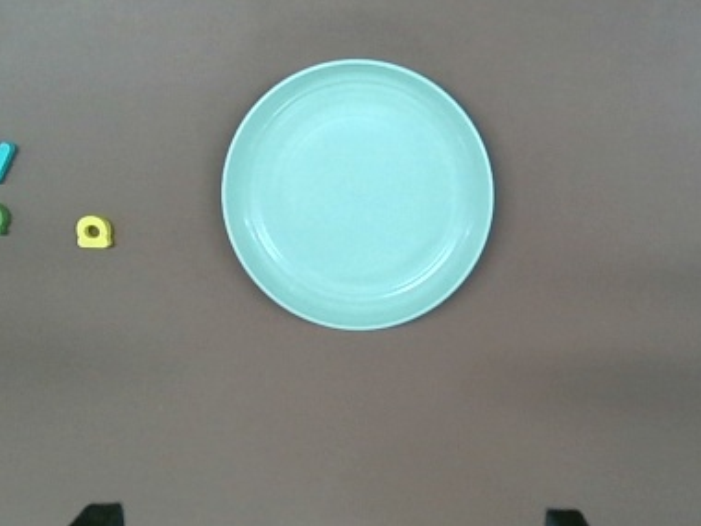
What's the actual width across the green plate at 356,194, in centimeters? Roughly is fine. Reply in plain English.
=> The green plate at 356,194 is approximately 20 cm in width.
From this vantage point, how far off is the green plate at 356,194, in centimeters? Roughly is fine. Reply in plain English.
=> The green plate at 356,194 appears at a camera distance of 54 cm.
